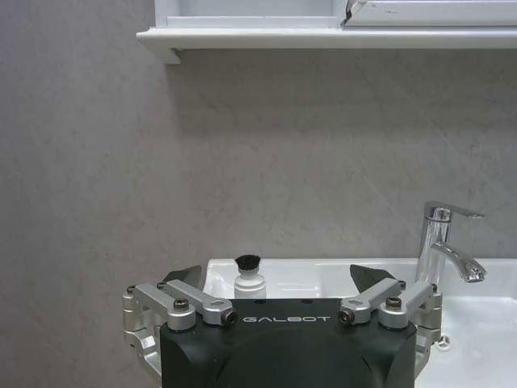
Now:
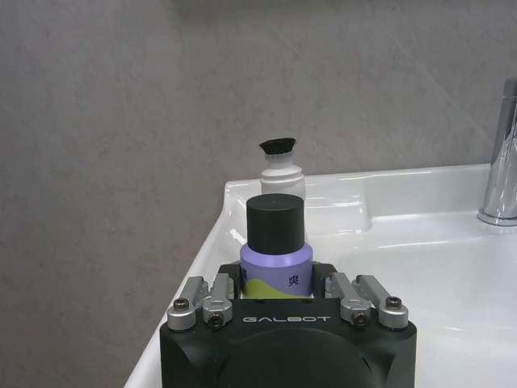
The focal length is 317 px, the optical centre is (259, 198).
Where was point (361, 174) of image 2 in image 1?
[319, 260]
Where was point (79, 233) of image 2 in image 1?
[77, 293]
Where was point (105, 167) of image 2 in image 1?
[107, 239]
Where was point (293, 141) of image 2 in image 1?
[260, 259]
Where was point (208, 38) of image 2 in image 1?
[203, 147]
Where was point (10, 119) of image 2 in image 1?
[32, 194]
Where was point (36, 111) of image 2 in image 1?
[55, 190]
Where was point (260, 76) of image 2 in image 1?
[243, 178]
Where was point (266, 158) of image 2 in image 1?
[239, 271]
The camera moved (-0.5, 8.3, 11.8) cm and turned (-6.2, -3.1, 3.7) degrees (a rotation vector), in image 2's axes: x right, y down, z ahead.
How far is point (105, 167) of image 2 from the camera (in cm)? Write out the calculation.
Match in image 1: (107, 239)
Lens distortion: small
With the camera's turn undone = (107, 239) rotated by (6.2, 3.1, -3.7) degrees = (131, 213)
Parallax in y = 213 - 167 = 46 px
Pixels from centre = 213 - 198 = 15 px
Depth = (focal length · move down - pixels from centre · move ahead) / parallax = (317 · 8.3 - 15 · 11.8) / 46 = (2631.1 - 177) / 46 = 2454.1 / 46 = 53.4 cm
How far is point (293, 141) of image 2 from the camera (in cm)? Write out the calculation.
Match in image 1: (260, 259)
Lens distortion: small
With the camera's turn undone = (260, 259) rotated by (6.2, 3.1, -3.7) degrees = (280, 223)
Parallax in y = 223 - 141 = 82 px
Pixels from centre = 223 - 198 = 25 px
Depth = (focal length · move down - pixels from centre · move ahead) / parallax = (317 · 8.3 - 25 · 11.8) / 82 = (2631.1 - 295) / 82 = 2336.1 / 82 = 28.5 cm
